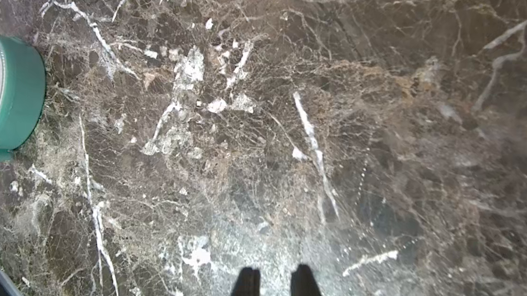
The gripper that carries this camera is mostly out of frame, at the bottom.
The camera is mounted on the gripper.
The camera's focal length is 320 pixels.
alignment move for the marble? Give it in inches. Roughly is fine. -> Go 3 inches right and 0 inches up.
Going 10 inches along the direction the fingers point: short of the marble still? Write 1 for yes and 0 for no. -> 0
